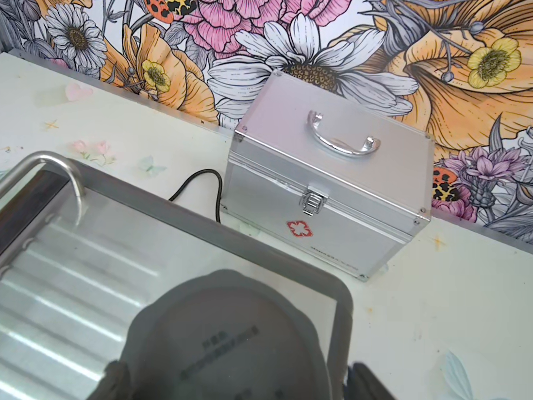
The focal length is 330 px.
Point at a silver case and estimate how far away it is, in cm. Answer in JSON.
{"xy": [374, 188], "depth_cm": 40.0}
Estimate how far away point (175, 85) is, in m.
0.632
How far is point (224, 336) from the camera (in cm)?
9.6
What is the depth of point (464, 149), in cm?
54.6
